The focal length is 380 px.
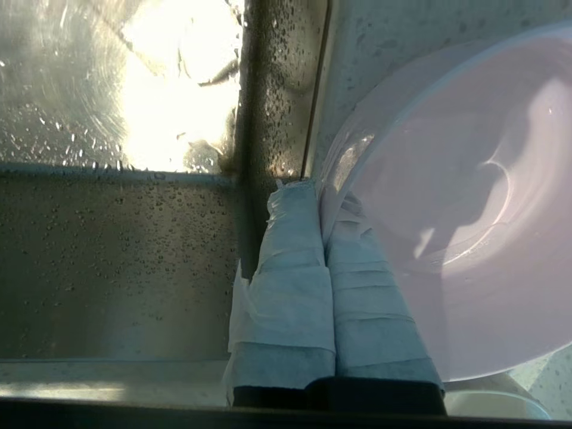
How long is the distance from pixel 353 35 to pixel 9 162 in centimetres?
36.6

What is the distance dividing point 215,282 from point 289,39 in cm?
17.2

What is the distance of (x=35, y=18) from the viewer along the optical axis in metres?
0.312

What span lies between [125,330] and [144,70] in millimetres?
224

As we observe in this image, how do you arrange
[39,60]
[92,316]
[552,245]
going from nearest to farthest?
[552,245], [92,316], [39,60]

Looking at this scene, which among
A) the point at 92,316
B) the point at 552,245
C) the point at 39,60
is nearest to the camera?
the point at 552,245

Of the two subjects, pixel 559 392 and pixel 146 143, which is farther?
pixel 146 143

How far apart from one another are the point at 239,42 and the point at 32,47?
0.573ft

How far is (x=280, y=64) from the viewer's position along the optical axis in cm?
22.9

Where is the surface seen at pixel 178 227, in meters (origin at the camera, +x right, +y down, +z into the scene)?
(-0.092, 0.011, 0.328)

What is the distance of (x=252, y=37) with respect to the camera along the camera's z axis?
12.94 inches

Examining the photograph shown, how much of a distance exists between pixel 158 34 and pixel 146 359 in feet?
0.851

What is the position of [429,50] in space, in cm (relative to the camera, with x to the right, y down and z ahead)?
(4.9, -5.6, 13.2)

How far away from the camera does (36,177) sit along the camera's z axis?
1.182 ft

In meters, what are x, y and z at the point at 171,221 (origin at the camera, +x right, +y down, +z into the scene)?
(-0.100, 0.006, 0.334)

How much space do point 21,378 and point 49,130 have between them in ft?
0.777

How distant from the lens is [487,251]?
0.187 m

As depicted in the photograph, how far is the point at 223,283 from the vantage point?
28.3 cm

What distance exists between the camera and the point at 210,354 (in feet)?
0.757

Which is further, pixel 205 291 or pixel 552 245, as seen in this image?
pixel 205 291

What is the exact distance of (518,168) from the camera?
17.2 centimetres

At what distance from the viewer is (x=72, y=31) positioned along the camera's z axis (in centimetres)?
31.9
